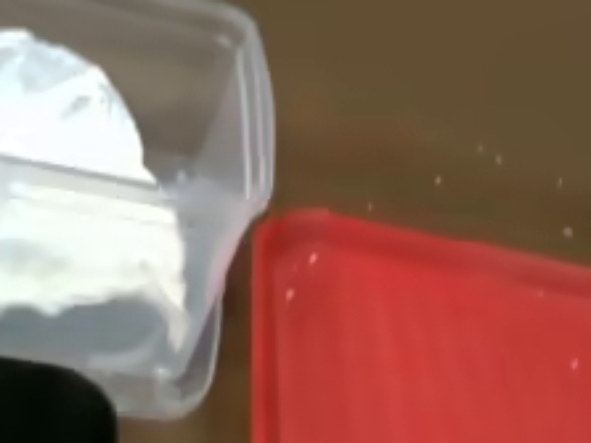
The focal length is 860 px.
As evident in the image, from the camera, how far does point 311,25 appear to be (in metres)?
0.582

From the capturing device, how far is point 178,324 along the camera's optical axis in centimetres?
35.9

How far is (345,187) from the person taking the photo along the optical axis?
53.6 cm

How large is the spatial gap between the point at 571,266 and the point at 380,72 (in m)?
0.194

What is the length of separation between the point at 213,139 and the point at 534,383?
205mm

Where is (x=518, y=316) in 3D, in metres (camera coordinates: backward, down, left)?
(-0.468, 0.052, -0.122)

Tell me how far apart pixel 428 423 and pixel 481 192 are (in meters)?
0.242

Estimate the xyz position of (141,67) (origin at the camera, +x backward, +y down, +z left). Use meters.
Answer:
(-0.436, -0.077, 0.077)

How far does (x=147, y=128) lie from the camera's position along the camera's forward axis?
45.7 cm

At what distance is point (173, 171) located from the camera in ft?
1.547

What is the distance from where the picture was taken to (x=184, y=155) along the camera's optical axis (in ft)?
1.537

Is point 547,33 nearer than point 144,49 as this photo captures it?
No

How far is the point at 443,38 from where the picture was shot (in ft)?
1.941

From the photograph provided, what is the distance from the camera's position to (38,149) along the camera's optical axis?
0.412 m

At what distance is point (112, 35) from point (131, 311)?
0.484 feet

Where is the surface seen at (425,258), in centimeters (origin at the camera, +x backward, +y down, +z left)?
(-48.4, 2.1, -7.4)

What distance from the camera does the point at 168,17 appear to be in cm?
41.9

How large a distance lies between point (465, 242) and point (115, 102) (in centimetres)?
22.5

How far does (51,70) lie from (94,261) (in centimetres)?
11.4
